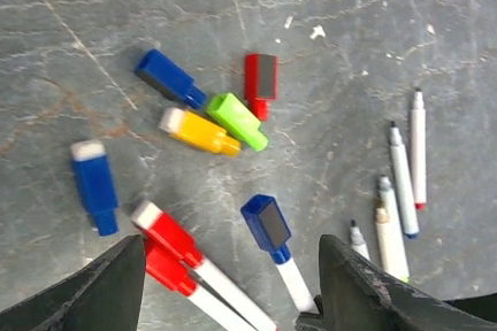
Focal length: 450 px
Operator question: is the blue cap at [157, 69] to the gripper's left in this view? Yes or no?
Yes.

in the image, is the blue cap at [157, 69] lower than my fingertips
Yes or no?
No.

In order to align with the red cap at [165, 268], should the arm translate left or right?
I'm going with left.

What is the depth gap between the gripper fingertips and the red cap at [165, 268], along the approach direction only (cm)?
Still 2.3 cm.

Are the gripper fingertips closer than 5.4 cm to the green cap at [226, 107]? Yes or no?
No.

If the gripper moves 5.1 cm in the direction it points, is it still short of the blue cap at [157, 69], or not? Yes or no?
Yes.

